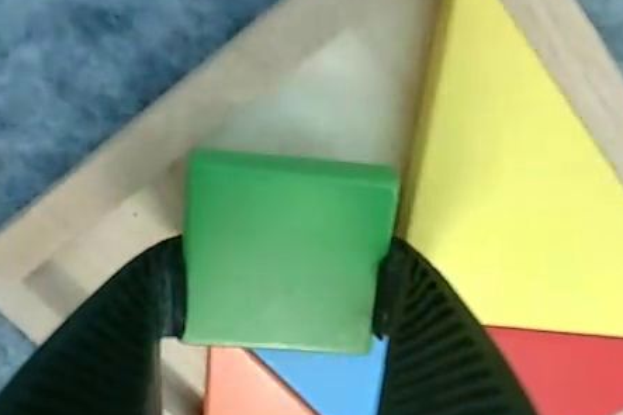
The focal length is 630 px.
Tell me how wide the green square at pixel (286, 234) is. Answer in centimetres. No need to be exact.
about 3 centimetres
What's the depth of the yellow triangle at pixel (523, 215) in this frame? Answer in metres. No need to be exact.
about 0.12 metres
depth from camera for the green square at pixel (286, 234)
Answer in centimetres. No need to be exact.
about 11 centimetres
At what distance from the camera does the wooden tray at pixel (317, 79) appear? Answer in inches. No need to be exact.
about 5 inches
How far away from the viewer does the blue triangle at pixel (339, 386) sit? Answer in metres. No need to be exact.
about 0.13 metres
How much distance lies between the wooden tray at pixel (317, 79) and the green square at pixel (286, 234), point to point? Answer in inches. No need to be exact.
about 1 inch
